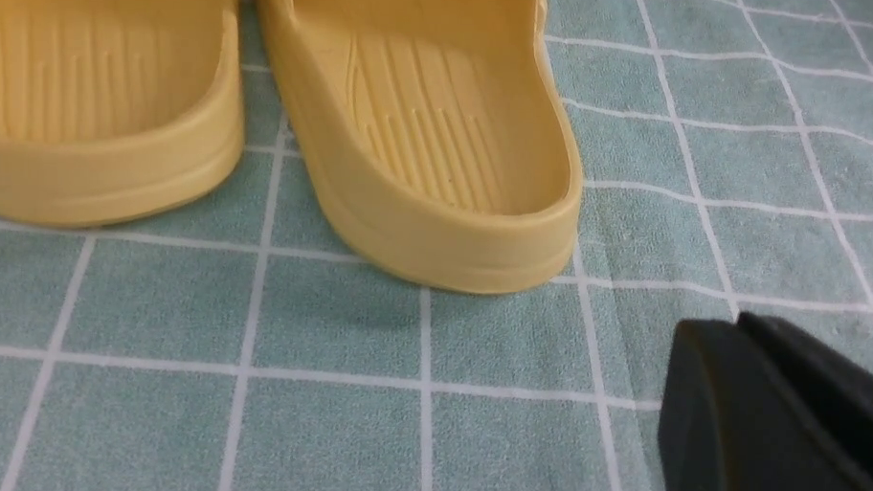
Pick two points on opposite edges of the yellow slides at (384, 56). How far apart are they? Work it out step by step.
Physical size ~ 9.3 cm
Endpoints: (274, 75), (544, 29)
Size in pixels = sqrt((544 - 274)**2 + (75 - 29)**2) = 274 px
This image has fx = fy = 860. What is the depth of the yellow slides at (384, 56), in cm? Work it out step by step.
Depth = focal length * physical size / size in pixels = 860 * 9.3 / 274 = 29.2 cm
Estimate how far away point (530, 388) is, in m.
0.228
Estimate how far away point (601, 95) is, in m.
0.316
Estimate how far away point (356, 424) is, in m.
0.214
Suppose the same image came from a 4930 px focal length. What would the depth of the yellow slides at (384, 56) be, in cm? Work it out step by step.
Depth = focal length * physical size / size in pixels = 4930 * 9.3 / 274 = 167.3 cm
